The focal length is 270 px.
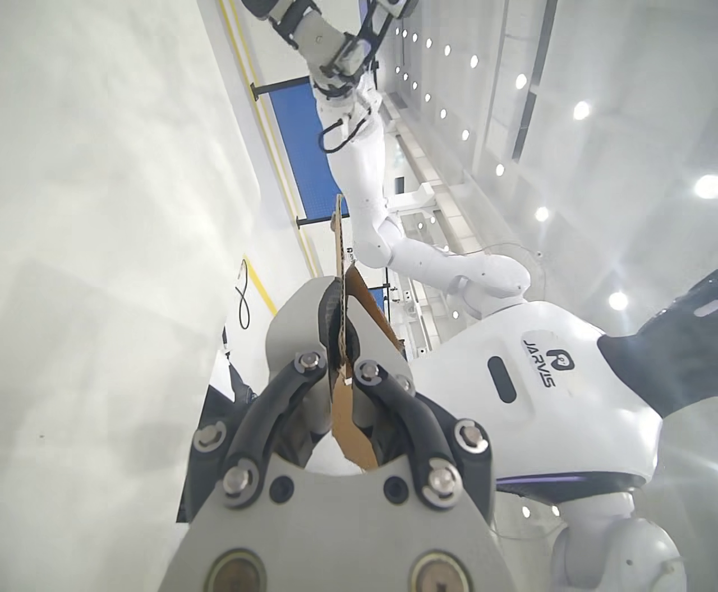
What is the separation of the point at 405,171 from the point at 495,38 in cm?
264.8

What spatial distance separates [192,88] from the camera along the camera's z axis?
38.6 centimetres

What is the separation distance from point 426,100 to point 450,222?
9.037 ft

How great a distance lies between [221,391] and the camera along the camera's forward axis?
30.98 inches

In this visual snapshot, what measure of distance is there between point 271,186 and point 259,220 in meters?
0.634

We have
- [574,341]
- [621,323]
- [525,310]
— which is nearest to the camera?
[574,341]

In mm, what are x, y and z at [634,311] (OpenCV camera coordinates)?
(3747, 131, 3206)

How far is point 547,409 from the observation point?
1.063ft

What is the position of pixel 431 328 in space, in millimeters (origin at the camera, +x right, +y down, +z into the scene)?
(1714, 539, 5230)

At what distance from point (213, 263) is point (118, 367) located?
0.221 m

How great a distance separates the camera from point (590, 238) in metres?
3.548

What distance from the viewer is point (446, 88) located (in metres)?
5.196

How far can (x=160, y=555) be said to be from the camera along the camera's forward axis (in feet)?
0.743

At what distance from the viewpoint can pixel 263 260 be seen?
224.3cm

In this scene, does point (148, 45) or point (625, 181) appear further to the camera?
point (625, 181)

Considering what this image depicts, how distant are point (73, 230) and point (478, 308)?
24.90 inches

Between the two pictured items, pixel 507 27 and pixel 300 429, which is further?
pixel 507 27

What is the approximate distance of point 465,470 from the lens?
0.063 m

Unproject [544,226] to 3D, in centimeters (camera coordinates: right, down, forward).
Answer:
(325.0, -120.8, 419.3)

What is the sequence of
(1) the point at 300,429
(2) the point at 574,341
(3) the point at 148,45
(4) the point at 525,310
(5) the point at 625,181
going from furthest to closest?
1. (5) the point at 625,181
2. (4) the point at 525,310
3. (2) the point at 574,341
4. (3) the point at 148,45
5. (1) the point at 300,429

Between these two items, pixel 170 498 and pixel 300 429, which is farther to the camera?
pixel 170 498

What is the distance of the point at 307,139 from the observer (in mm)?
2801

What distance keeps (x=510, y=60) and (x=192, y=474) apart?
5.888m
